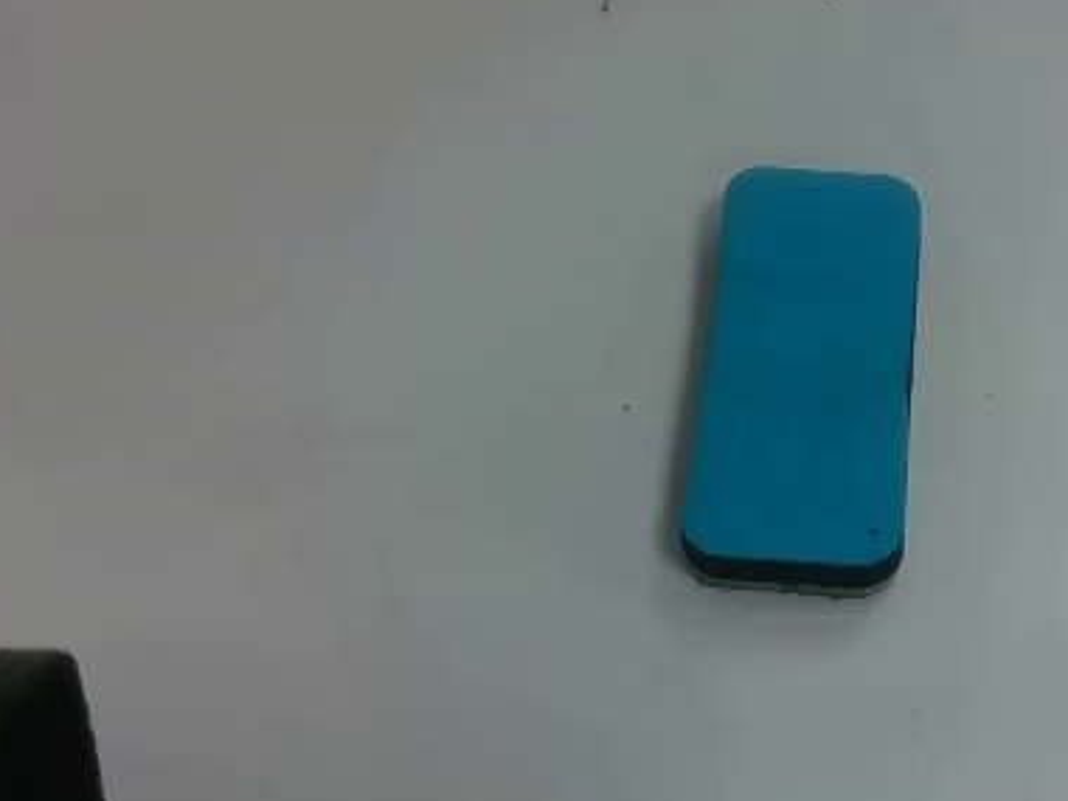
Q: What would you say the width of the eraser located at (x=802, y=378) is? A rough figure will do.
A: Approximately 5cm
